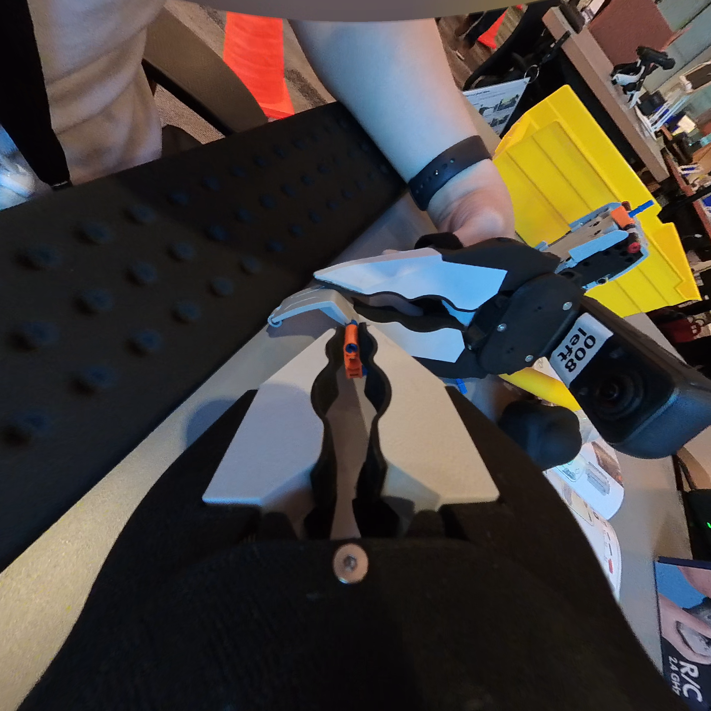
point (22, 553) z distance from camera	3.8 inches
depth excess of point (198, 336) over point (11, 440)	1.6 inches
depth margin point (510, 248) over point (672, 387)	1.3 inches
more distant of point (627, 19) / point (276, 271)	Point (627, 19)
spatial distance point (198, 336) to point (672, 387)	7.9 inches
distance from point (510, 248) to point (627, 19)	109.6 inches
